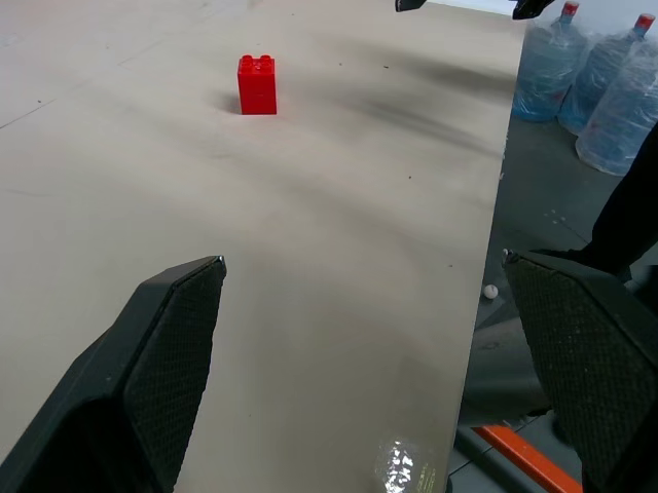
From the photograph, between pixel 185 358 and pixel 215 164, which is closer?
pixel 185 358

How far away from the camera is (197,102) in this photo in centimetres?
36.8

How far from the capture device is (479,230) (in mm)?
268

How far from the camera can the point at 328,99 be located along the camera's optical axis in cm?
38.3

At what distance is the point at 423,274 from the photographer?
0.241 meters

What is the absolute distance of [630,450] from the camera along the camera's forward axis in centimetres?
6.1

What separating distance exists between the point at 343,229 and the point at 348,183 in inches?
1.96

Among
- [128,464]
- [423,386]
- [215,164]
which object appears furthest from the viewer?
[215,164]

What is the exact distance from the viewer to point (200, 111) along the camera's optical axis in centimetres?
35.9

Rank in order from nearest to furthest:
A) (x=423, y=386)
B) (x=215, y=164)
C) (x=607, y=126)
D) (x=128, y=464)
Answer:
(x=128, y=464) < (x=423, y=386) < (x=215, y=164) < (x=607, y=126)

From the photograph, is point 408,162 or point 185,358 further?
point 408,162

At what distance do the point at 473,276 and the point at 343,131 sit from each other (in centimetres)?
17.5

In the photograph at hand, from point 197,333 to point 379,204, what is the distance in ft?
0.712

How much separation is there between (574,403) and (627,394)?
0.013 m

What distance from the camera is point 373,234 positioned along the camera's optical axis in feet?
0.862

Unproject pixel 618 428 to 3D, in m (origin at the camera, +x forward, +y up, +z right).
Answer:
(0.063, -0.029, 0.046)

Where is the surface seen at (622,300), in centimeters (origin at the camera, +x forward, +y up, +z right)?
(6.9, -0.9, 5.1)

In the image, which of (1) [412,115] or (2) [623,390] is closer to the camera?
(2) [623,390]

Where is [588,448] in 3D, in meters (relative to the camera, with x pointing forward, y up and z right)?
(0.069, -0.035, 0.045)

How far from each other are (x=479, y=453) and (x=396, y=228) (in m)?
0.717

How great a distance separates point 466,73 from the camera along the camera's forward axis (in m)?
0.433

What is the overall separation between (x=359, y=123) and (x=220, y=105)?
127 mm

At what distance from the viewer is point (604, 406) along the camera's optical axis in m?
0.066
